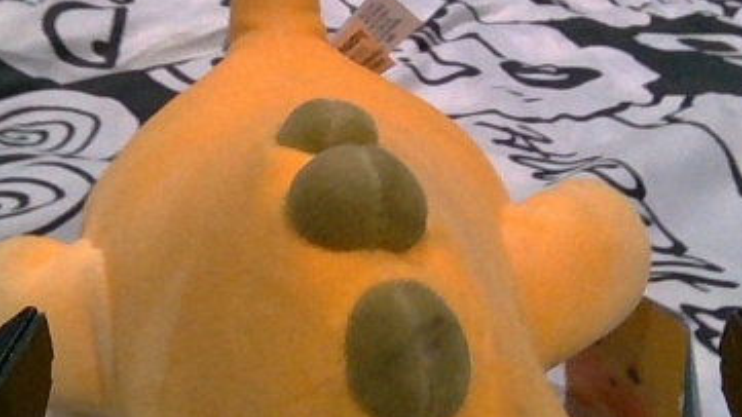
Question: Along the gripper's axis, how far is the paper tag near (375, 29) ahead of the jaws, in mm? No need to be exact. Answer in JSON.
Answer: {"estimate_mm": 203}

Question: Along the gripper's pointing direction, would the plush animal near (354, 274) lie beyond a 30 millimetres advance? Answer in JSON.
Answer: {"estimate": false}

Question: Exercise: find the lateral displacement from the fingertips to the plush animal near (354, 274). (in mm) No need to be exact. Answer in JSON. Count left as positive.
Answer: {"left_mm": 2}

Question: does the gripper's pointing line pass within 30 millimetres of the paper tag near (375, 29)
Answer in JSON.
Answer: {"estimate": false}

